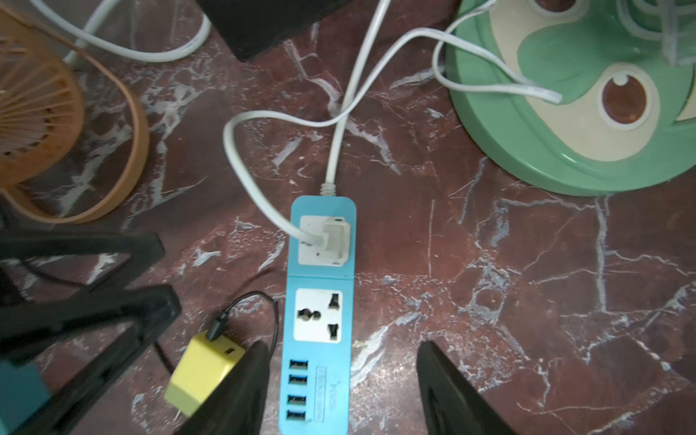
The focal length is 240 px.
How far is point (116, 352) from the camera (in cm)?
9.0
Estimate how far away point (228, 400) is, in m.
0.07
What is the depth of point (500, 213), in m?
0.20
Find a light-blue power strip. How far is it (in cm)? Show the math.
Pixel: (315, 382)
Opposite edges: (285, 314), (352, 317)
Size in pixels = √((352 - 285)² + (317 - 314)²) = 67 px
True size ≈ 4.8 cm
Distance = focal length × true size / size in pixels = 240 × 4.8 / 67 = 17.2 cm
